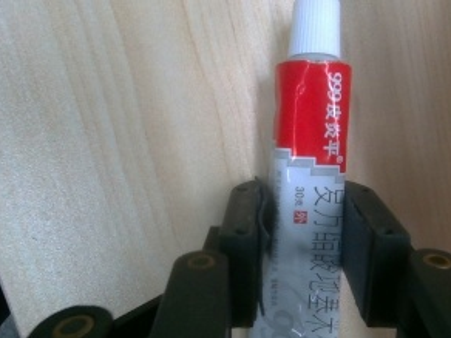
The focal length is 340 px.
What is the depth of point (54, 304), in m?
0.107
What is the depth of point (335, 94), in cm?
8.1
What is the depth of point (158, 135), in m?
0.106
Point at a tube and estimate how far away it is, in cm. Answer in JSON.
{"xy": [294, 332], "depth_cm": 8.8}
